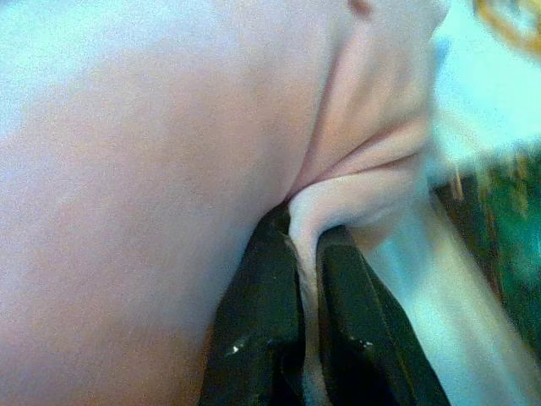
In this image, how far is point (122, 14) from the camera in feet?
0.244

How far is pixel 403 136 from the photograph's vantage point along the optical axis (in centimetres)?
10.3

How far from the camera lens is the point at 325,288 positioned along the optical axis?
0.069 meters

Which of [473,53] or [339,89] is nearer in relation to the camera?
[339,89]

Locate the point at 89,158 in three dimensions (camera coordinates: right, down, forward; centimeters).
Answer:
(-3.3, -0.8, 6.3)

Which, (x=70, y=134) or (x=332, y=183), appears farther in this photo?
(x=332, y=183)

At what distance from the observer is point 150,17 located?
0.074 metres

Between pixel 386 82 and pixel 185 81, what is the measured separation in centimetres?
6.2

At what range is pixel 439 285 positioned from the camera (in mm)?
162

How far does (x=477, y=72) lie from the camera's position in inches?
9.14

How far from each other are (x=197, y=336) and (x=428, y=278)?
0.437ft

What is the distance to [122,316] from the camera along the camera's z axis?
61 millimetres

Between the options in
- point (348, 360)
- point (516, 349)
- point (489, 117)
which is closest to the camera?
point (348, 360)

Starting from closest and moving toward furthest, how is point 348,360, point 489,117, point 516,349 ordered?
point 348,360, point 516,349, point 489,117

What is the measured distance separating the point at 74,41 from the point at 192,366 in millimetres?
69

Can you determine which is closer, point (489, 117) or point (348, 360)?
point (348, 360)

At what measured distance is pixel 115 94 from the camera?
0.218 ft

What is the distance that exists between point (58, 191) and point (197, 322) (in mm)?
35

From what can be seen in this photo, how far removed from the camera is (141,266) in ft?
0.204

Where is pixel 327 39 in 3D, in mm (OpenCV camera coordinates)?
(16, -44, 93)

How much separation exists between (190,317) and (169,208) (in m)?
0.021

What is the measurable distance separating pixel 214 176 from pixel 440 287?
0.137 m

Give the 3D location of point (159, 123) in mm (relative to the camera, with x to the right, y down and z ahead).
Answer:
(-21, -15, 67)
